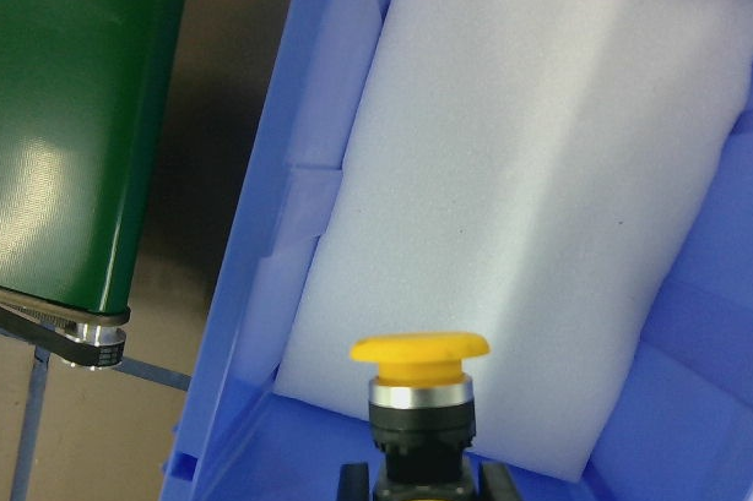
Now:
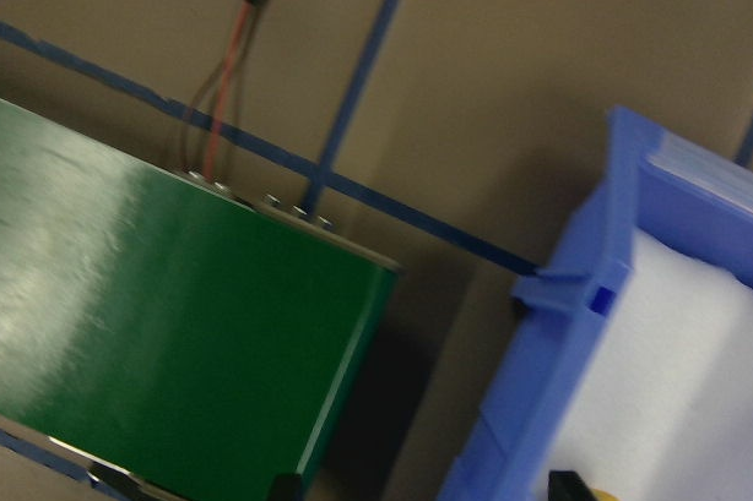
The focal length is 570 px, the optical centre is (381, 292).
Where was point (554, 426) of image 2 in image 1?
[306, 76]
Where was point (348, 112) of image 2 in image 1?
out of view
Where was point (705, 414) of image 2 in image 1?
[598, 128]
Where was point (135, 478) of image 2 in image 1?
out of view
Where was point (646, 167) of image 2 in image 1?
out of view
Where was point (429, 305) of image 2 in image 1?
[271, 58]
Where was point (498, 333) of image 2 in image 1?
hidden
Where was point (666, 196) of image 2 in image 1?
out of view
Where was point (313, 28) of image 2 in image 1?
out of view
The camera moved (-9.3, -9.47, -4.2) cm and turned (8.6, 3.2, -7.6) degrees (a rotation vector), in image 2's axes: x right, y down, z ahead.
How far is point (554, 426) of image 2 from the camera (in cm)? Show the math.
Same point in image 1: (306, 76)
Lens distortion: small
With the camera's turn undone = (306, 76) rotated by (-8.6, -3.2, 7.6) degrees = (300, 158)
Disparity in y = 158 - 426 = -268 px
Pixels from centre = 158 - 292 = -134 px
Depth = (focal length · move down - pixels from centre · move ahead) / disparity = (570 · (-9.47) - (-134) · (-4.2)) / (-268) = (-5397.9 - 562.8) / (-268) = -5960.7 / (-268) = 22.2 cm
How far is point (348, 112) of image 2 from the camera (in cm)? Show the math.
Same point in image 1: out of view, so can't triangulate
Estimated depth ≈ 35.7 cm
